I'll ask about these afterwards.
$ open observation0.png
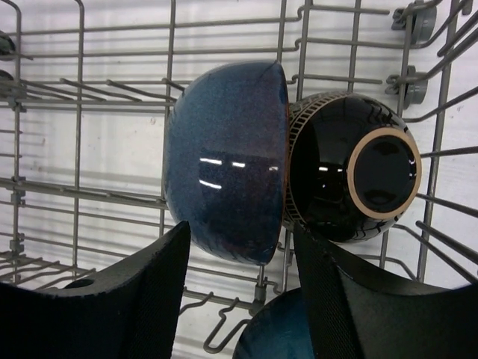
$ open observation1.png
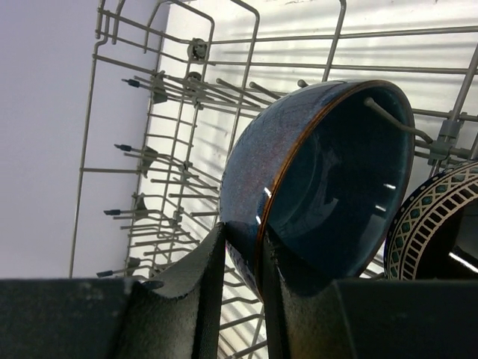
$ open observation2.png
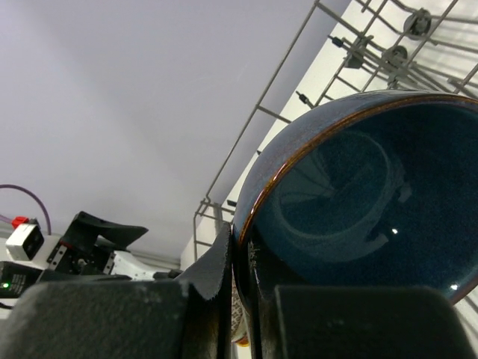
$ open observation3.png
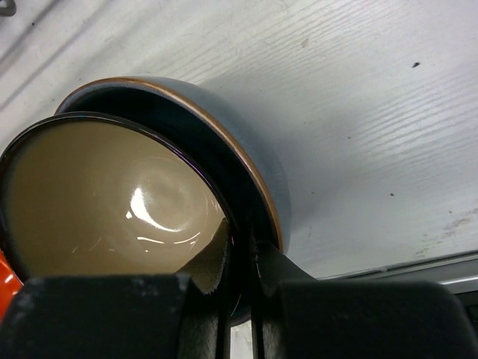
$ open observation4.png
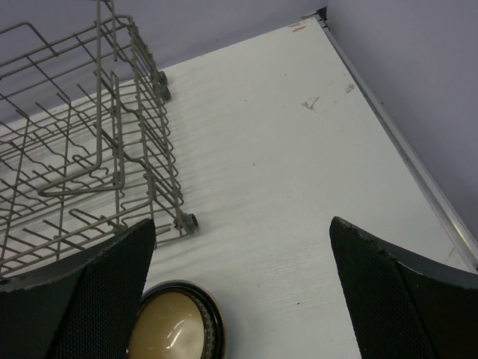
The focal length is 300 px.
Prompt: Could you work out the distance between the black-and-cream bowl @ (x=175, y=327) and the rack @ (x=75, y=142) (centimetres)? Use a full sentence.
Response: Measured point to point, the black-and-cream bowl @ (x=175, y=327) and the rack @ (x=75, y=142) are 46.2 centimeters apart.

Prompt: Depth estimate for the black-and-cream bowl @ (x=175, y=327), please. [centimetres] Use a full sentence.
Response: The distance between the lens and the black-and-cream bowl @ (x=175, y=327) is 39.1 centimeters.

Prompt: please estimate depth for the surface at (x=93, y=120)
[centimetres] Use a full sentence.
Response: From the look of it, the surface at (x=93, y=120) is 66.5 centimeters from the camera.

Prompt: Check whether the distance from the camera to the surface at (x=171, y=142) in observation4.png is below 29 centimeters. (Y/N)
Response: N

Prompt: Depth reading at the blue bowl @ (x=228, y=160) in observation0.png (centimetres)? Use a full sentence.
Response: The camera is separated from the blue bowl @ (x=228, y=160) in observation0.png by 14.5 centimeters.

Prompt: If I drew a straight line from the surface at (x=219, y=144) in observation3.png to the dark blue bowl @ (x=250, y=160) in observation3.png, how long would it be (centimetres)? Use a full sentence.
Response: The straight-line distance between the surface at (x=219, y=144) in observation3.png and the dark blue bowl @ (x=250, y=160) in observation3.png is 1.4 centimeters.

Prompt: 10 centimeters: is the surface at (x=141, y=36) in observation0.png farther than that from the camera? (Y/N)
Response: Y

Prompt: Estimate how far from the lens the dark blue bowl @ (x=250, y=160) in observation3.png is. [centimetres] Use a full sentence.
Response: From where the picture was taken, the dark blue bowl @ (x=250, y=160) in observation3.png is about 11.8 centimeters away.

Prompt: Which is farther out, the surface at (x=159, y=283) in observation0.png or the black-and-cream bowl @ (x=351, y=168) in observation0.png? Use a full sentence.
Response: For the surface at (x=159, y=283) in observation0.png versus the black-and-cream bowl @ (x=351, y=168) in observation0.png, the deeper object is the black-and-cream bowl @ (x=351, y=168) in observation0.png.

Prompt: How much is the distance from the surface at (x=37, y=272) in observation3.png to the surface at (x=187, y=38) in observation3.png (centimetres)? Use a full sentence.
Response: The distance from the surface at (x=37, y=272) in observation3.png to the surface at (x=187, y=38) in observation3.png is 15.9 centimeters.

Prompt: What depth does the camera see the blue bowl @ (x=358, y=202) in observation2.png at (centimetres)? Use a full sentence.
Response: The blue bowl @ (x=358, y=202) in observation2.png has a depth from the camera of 17.9 centimeters.

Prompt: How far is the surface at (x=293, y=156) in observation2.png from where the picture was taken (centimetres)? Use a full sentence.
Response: The camera sees the surface at (x=293, y=156) in observation2.png at a depth of 10.1 centimeters.

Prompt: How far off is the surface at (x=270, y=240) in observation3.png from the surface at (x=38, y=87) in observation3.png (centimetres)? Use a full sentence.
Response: The Euclidean distance from the surface at (x=38, y=87) in observation3.png to the surface at (x=270, y=240) in observation3.png measures 22.6 centimeters.

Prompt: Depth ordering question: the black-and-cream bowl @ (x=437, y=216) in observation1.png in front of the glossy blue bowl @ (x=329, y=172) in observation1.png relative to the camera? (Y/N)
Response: Y

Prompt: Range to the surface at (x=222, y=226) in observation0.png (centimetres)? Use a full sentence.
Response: The camera's distance to the surface at (x=222, y=226) in observation0.png comes out to 15.4 centimeters.

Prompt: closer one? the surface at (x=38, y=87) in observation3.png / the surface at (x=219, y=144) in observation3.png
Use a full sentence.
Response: Out of the surface at (x=38, y=87) in observation3.png and the surface at (x=219, y=144) in observation3.png, closest to the camera is the surface at (x=219, y=144) in observation3.png.

